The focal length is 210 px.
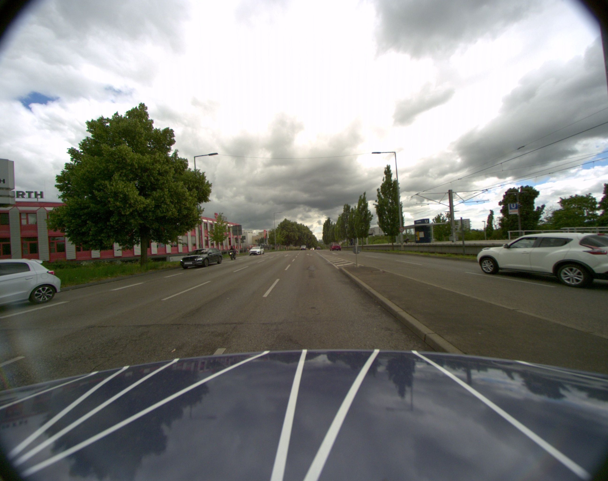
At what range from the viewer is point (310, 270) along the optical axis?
12.4m

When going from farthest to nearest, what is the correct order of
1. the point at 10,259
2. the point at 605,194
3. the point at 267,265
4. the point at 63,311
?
the point at 605,194 > the point at 10,259 > the point at 267,265 > the point at 63,311

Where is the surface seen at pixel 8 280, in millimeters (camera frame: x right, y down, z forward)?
(-8111, 1011, 5834)

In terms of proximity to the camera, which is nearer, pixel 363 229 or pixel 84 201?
pixel 84 201

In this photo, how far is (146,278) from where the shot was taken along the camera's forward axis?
12.7 m

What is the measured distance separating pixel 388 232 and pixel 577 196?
6836 centimetres

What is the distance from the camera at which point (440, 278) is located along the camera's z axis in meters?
8.79

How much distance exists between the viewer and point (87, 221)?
12944mm

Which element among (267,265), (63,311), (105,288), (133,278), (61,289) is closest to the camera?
(63,311)

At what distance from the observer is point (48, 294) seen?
6798mm

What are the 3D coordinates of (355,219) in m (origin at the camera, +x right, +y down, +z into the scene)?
(9.76, -4.50, 41.43)

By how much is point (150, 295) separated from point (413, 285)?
29.6 feet

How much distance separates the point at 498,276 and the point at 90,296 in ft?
51.9

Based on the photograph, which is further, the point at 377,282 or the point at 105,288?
the point at 105,288

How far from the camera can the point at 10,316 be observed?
234 inches

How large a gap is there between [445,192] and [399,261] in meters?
16.4

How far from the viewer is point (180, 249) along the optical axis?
3639cm

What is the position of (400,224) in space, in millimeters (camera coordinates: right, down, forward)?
(11321, -2187, 25333)

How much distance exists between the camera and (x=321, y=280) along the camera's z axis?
9114 millimetres

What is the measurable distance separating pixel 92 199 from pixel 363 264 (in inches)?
716

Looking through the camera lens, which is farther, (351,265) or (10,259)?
(10,259)

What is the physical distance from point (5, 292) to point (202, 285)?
508 centimetres

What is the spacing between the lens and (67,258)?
1026 inches
